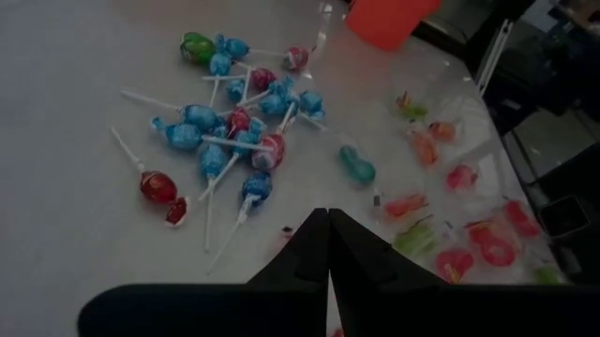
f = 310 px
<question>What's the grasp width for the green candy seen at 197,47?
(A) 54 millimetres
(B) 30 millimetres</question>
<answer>B</answer>
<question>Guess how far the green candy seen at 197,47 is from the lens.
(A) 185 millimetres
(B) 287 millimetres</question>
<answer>B</answer>
